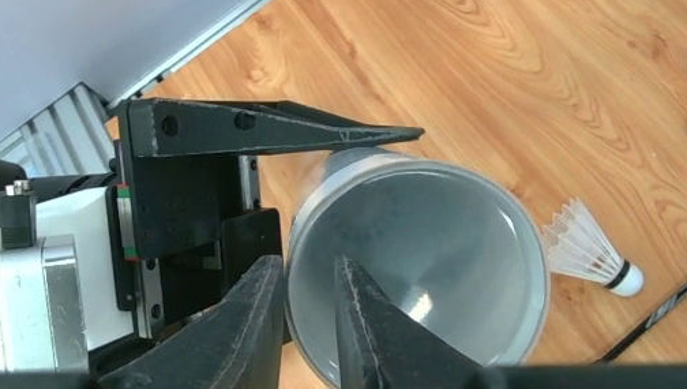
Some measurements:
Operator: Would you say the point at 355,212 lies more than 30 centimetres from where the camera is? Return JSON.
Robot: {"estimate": false}
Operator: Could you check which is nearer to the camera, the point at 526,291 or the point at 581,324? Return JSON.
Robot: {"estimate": "point at 526,291"}
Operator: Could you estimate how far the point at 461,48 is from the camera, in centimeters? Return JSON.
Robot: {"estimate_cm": 55.7}
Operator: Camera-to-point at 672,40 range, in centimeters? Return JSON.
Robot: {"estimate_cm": 51.4}
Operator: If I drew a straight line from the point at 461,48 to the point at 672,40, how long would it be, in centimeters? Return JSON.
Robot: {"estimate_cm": 17.7}
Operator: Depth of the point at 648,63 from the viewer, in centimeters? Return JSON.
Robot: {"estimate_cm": 51.3}
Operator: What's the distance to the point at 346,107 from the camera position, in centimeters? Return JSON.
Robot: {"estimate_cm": 56.7}
